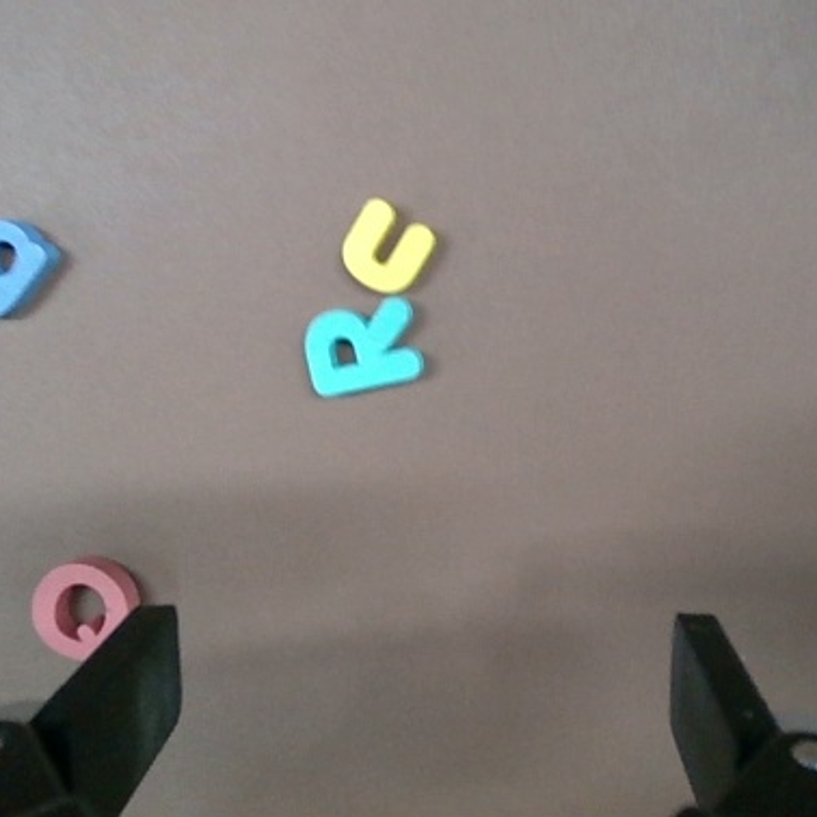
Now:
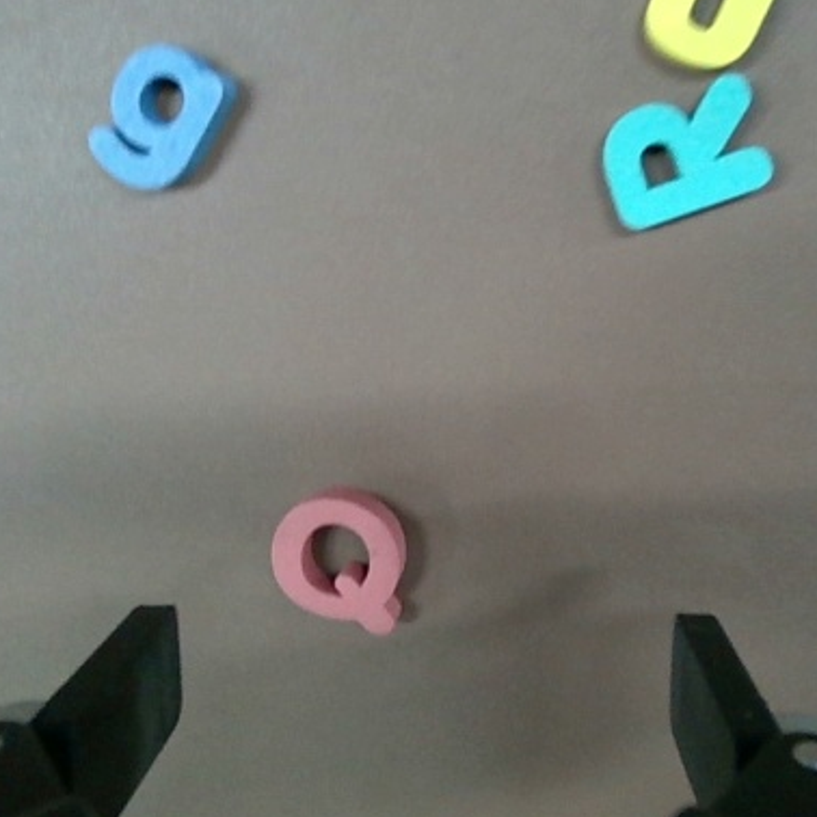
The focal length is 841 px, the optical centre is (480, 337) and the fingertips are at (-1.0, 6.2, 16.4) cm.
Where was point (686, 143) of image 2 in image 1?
[363, 340]
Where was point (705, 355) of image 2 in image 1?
[371, 489]
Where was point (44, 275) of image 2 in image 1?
out of view
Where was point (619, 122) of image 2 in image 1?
[316, 319]
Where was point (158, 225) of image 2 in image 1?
out of view
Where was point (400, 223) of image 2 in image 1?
[163, 368]
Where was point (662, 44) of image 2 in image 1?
[352, 269]
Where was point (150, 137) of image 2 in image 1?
out of view
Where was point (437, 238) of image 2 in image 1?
[187, 382]
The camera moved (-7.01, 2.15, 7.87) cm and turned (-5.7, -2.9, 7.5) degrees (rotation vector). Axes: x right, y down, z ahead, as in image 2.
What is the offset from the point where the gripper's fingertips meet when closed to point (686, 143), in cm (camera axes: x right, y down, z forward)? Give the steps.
In image 1: (363, 340)
Lens distortion: small
Corrected for the turn = (363, 340) rotated by (5.7, 2.9, -7.5) degrees = (402, 269)
Shift in x = 402 - 686 = -284 px
Pixels from centre = 402 - 480 = -78 px
Depth = (focal length × move right - pixels from centre × move ahead) / shift = (841 × (-7.01) - (-78) × 7.87) / (-284) = (-5895.41 - (-613.86)) / (-284) = -5281.55 / (-284) = 18.6 cm
Right of the camera = (x - centre x) × depth / focal length = (686 - 480) × 18.6 / 841 = 4.6 cm
Down from the camera = (y - centre y) × depth / focal length = (143 - 337) × 18.6 / 841 = -4.3 cm
Offset = (right, down, depth) - fingertips = (4.6, -4.3, 18.6) - (-1.0, 6.2, 16.4) = (5.6, -10.5, 2.2) cm
Is that point where the fingertips would close? no
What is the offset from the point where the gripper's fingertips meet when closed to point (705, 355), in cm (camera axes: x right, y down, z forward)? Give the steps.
In image 1: (371, 489)
Lens distortion: small
Corrected for the turn = (371, 489) rotated by (5.7, 2.9, -7.5) degrees = (430, 413)
Shift in x = 430 - 705 = -275 px
Pixels from centre = 430 - 480 = -50 px
Depth = (focal length × move right - pixels from centre × move ahead) / shift = (841 × (-7.01) - (-50) × 7.87) / (-275) = (-5895.41 - (-393.5)) / (-275) = -5501.91 / (-275) = 20.0 cm
Right of the camera = (x - centre x) × depth / focal length = (705 - 480) × 20.0 / 841 = 5.4 cm
Down from the camera = (y - centre y) × depth / focal length = (355 - 337) × 20.0 / 841 = 0.4 cm
Offset = (right, down, depth) - fingertips = (5.4, 0.4, 20.0) - (-1.0, 6.2, 16.4) = (6.4, -5.8, 3.6) cm
Is that point where the fingertips would close? no
